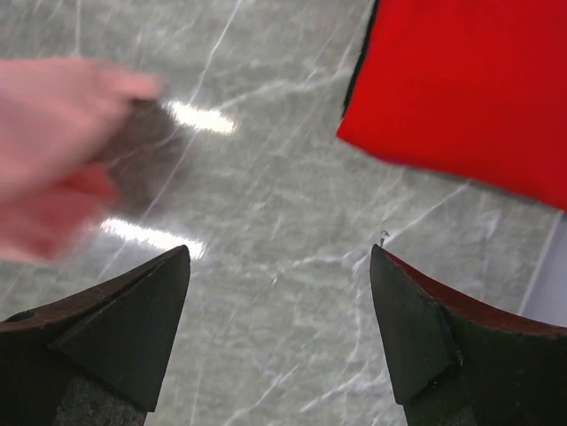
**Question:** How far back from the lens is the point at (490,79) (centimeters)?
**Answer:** about 26.9 cm

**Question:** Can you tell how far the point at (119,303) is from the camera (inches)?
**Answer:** about 3.5 in

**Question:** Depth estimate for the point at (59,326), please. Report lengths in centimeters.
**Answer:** about 6.9 cm

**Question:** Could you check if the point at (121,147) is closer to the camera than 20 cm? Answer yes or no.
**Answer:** no

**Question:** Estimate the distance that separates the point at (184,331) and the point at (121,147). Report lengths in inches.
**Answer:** about 8.4 in

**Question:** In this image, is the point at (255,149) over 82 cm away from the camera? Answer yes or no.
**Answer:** no

